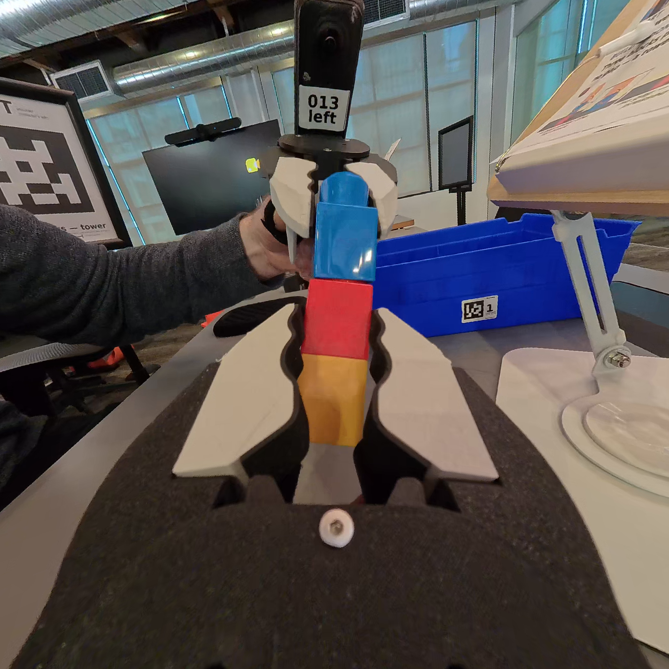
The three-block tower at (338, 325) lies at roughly 5.2 in from the camera.
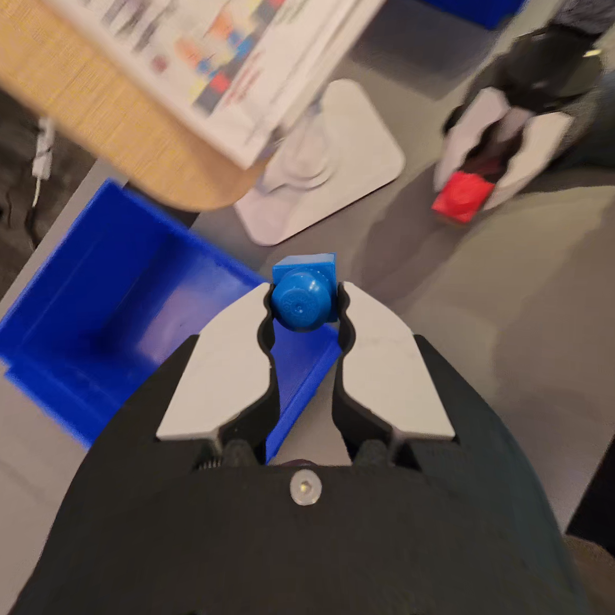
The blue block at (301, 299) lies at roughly 4.3 in from the camera.
